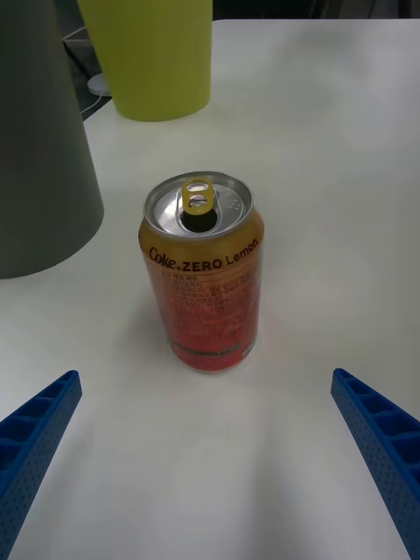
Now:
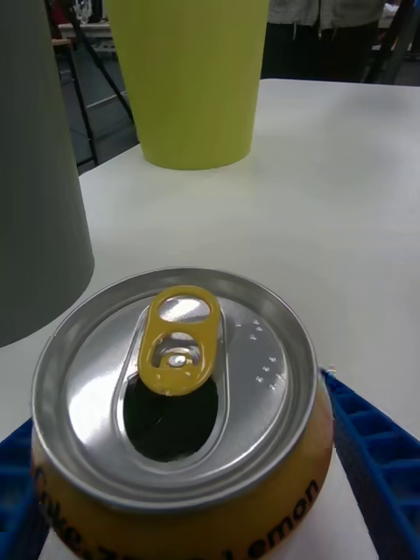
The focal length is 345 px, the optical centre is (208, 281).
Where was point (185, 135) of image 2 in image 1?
[154, 90]
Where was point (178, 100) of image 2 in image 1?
[144, 60]
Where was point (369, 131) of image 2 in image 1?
[311, 68]
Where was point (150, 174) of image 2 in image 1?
[128, 129]
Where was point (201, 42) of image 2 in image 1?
[158, 7]
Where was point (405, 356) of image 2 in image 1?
[331, 235]
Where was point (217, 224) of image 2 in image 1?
[192, 164]
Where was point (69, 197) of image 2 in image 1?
[84, 153]
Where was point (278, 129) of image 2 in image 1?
[232, 73]
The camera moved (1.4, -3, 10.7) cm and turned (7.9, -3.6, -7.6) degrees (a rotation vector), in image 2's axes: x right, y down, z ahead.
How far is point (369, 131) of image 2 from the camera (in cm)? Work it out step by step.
Same point in image 1: (311, 68)
Lens distortion: small
Without the rotation = (311, 68) rotated by (-7.9, 3.6, 7.6) degrees = (350, 141)
Shift in x = 350 - 369 = -19 px
Pixels from centre = 350 - 208 = 142 px
Depth = (focal length * move right - pixels from centre * move ahead) / shift = (345 * 1.4 - 142 * 10.7) / (-19) = (483 - 1519.4) / (-19) = -1036.4 / (-19) = 54.5 cm
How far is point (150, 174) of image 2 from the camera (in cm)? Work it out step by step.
Same point in image 1: (128, 129)
Lens distortion: small
Without the rotation = (128, 129) rotated by (-7.9, 3.6, 7.6) degrees = (170, 177)
Shift in x = 170 - 150 = 20 px
Pixels from centre = 170 - 208 = -38 px
Depth = (focal length * move right - pixels from centre * move ahead) / shift = (345 * 1.4 - (-38) * 10.7) / 20 = (483 - (-406.6)) / 20 = 889.6 / 20 = 44.5 cm
